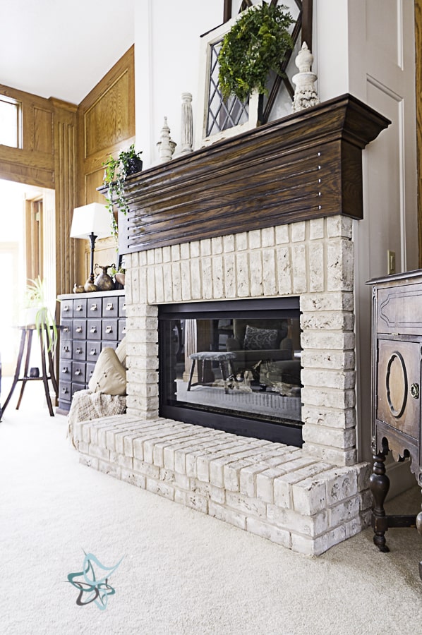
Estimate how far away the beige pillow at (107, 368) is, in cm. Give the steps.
Opposite edges: (107, 347), (107, 394)
Actual span ≈ 30.9 cm
Span in the image = 394 − 347 = 47 px
Focal length ≈ 480 px
Distance from the camera = focal length × actual span / span in the image = 480 × 30.9 / 47 = 315.6 cm
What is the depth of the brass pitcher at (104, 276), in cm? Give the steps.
Opposite edges: (105, 265), (105, 291)
Actual span ≈ 20.8 cm
Span in the image = 291 − 265 = 26 px
Distance from the camera = focal length × actual span / span in the image = 480 × 20.8 / 26 = 384.0 cm
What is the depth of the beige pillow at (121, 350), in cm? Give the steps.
Opposite edges: (124, 336), (124, 367)
Actual span ≈ 20.8 cm
Span in the image = 367 − 336 = 31 px
Distance from the camera = focal length × actual span / span in the image = 480 × 20.8 / 31 = 322.1 cm
